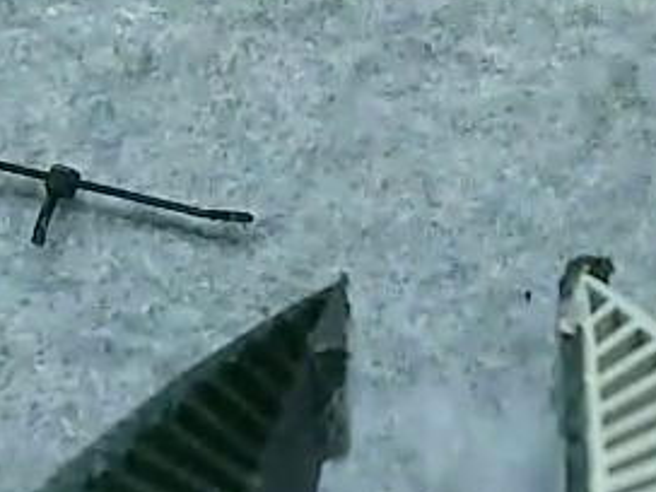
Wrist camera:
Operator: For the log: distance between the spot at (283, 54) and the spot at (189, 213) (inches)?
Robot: Best guess: 1.3in.
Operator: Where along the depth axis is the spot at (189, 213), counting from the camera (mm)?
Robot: Close to 187mm.
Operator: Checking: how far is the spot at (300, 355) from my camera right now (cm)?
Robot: Close to 12.5cm.
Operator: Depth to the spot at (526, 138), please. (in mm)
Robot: About 182mm.
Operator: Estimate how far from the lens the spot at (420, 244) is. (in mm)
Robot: 181mm from the camera.
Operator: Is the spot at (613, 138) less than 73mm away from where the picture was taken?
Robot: No.
